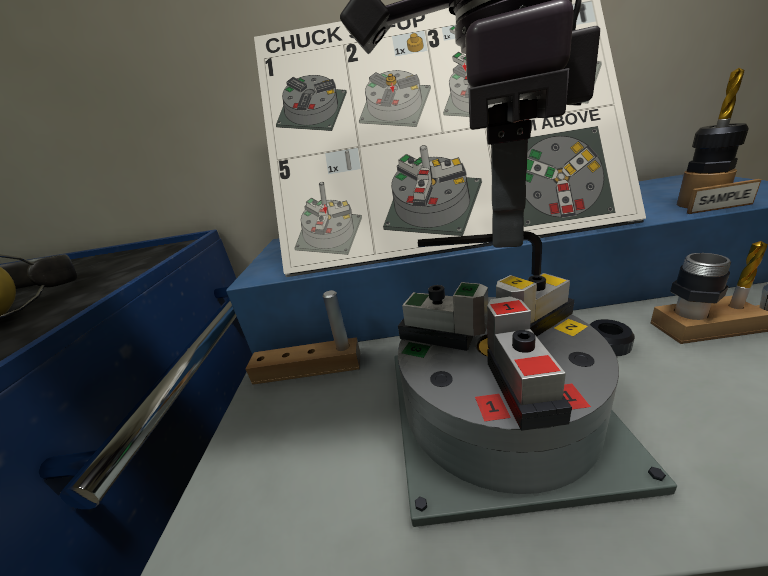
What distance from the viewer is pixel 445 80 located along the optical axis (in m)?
0.385

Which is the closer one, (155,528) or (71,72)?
(155,528)

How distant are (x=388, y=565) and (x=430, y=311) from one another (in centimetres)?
16.7

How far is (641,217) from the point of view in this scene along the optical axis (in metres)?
0.364

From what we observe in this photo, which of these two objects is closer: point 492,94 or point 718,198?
point 492,94

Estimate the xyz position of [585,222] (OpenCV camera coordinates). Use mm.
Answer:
(230, -75, 367)

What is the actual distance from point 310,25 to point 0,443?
1.768 feet

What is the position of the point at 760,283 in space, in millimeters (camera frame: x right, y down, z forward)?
(467, -6, 399)

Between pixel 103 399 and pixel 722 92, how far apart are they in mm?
899

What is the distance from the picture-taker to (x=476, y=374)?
0.232m

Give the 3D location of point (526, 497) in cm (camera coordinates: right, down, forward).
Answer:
(9.4, 13.8, 21.1)

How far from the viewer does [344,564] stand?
0.662 ft

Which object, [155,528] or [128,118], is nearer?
[155,528]

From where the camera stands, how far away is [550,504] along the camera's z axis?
208 mm

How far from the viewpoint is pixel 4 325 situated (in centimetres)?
32.5

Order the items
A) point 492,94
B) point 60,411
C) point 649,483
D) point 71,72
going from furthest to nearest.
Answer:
point 71,72, point 60,411, point 649,483, point 492,94

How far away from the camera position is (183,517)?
0.800 ft

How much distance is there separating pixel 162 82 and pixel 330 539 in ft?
1.949

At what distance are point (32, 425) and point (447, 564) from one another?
31.4cm

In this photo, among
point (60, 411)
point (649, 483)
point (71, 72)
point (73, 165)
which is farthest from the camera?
point (73, 165)

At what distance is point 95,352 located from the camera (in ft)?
0.988

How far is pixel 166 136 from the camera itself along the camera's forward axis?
0.490 metres

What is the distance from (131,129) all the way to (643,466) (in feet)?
2.343
